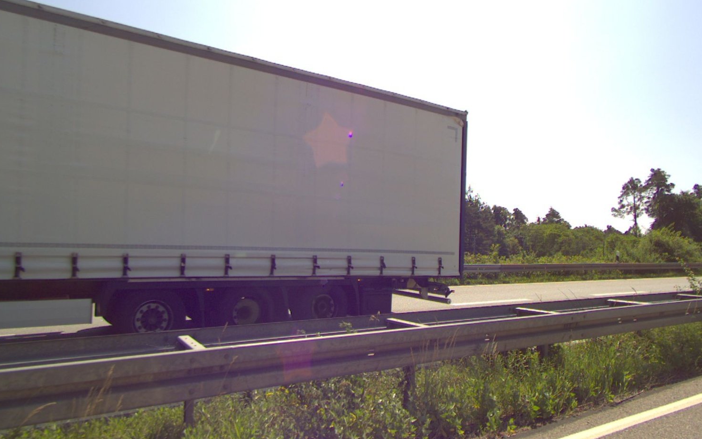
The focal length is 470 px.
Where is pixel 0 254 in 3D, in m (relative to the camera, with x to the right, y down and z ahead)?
(-3.85, 0.37, 4.96)

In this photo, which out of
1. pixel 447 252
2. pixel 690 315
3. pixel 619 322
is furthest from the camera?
pixel 447 252

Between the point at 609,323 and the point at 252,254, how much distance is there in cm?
467

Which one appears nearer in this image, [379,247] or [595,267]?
[379,247]

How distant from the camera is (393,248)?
8073 mm

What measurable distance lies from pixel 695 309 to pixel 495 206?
3.78 meters

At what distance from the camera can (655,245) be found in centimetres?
2747

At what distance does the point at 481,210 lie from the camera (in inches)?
373

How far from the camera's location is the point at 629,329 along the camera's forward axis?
5784 mm

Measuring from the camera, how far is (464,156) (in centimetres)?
918

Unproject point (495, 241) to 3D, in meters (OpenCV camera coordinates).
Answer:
(2.95, 0.44, 9.70)

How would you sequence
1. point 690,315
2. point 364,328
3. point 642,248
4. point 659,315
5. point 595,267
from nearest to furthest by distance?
point 364,328
point 659,315
point 690,315
point 595,267
point 642,248

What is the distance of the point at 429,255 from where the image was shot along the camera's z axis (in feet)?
28.4

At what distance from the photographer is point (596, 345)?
5.96m

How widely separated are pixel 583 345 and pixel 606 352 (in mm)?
390

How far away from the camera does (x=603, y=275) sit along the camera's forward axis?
2198cm

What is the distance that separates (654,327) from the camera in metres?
6.10

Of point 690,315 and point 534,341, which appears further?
point 690,315

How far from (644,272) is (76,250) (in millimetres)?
26231

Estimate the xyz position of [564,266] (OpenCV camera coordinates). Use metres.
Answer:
(9.41, 1.98, 21.00)

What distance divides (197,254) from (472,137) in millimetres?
5795

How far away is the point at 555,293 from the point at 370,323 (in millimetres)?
11838

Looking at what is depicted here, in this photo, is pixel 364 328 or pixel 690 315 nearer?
pixel 364 328
